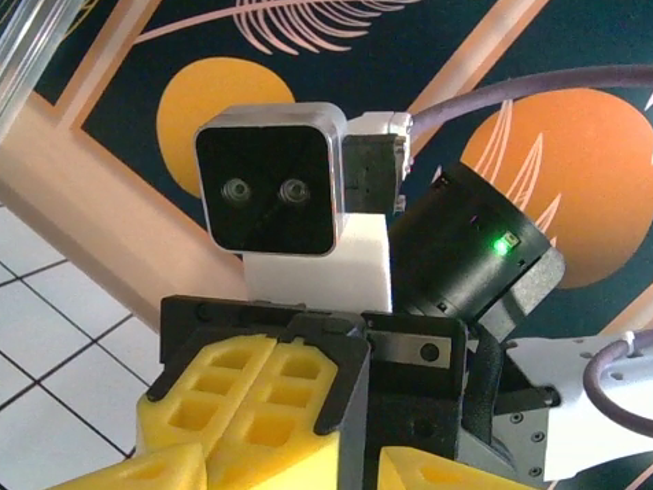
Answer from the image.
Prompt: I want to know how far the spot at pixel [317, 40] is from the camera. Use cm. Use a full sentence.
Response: In camera coordinates, the spot at pixel [317, 40] has a depth of 63.9 centimetres.

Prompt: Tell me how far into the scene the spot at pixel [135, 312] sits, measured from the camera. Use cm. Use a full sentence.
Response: From the viewpoint of this photo, the spot at pixel [135, 312] is 67.0 centimetres away.

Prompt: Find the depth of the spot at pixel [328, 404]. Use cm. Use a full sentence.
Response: In camera coordinates, the spot at pixel [328, 404] has a depth of 12.5 centimetres.

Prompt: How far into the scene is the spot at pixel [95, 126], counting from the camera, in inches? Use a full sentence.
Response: The estimated depth of the spot at pixel [95, 126] from the camera is 26.7 inches.

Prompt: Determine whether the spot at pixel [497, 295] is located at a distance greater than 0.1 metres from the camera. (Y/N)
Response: Y.

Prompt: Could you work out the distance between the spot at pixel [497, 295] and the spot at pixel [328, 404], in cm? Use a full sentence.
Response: As the crow flies, the spot at pixel [497, 295] to the spot at pixel [328, 404] is 14.5 centimetres.

